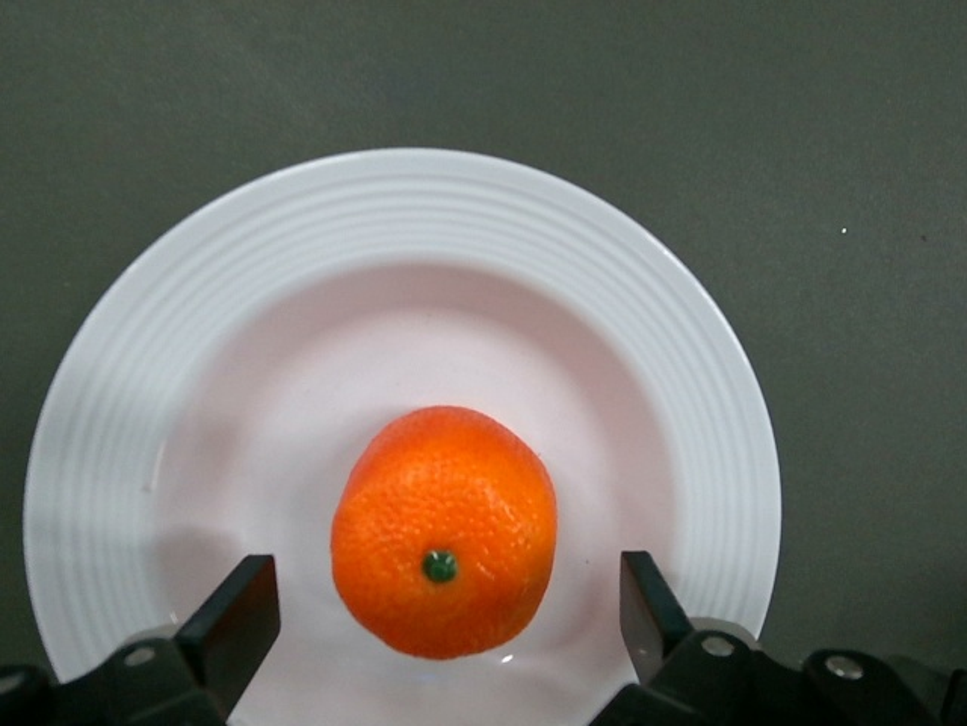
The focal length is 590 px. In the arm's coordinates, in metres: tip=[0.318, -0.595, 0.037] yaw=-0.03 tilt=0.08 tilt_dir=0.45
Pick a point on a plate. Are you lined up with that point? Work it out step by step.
Plate: pixel (183, 324)
Where the gripper would land: (451, 591)
Error right in the picture ≈ -0.074 m
Error up in the picture ≈ 0.076 m
Picture right, in the arm's axes = (cos(yaw), sin(yaw)) = (cos(-0.03), sin(-0.03)) = (1.000, -0.030)
Picture up, in the arm's axes = (-sin(yaw), cos(yaw)) = (0.030, 1.000)
Move = error right × picture right + error up × picture up = -0.074 × (1.000, -0.030) + 0.076 × (0.030, 1.000) = (-0.072, 0.078) m
Goal = tip + move = (0.318, -0.595) + (-0.072, 0.078) = (0.246, -0.517) m
Length of the move = √((-0.072)² + 0.078²) = 0.106 m
Lined up (within 0.02 m)? 0.106 ≥ 0.02, so no
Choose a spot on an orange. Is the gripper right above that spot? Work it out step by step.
Orange: pixel (441, 530)
Where the gripper would land: (451, 591)
Error right in the picture ≈ -0.002 m
Error up in the picture ≈ 0.025 m
Picture right, in the arm's axes = (cos(yaw), sin(yaw)) = (cos(-0.03), sin(-0.03)) = (1.000, -0.030)
Picture up, in the arm's axes = (-sin(yaw), cos(yaw)) = (0.030, 1.000)
Move = error right × picture right + error up × picture up = -0.002 × (1.000, -0.030) + 0.025 × (0.030, 1.000) = (-0.001, 0.025) m
Goal = tip + move = (0.318, -0.595) + (-0.001, 0.025) = (0.317, -0.570) m
Length of the move = √((-0.001)² + 0.025²) = 0.025 m
Lined up (within 0.02 m)? 0.025 ≥ 0.02, so no
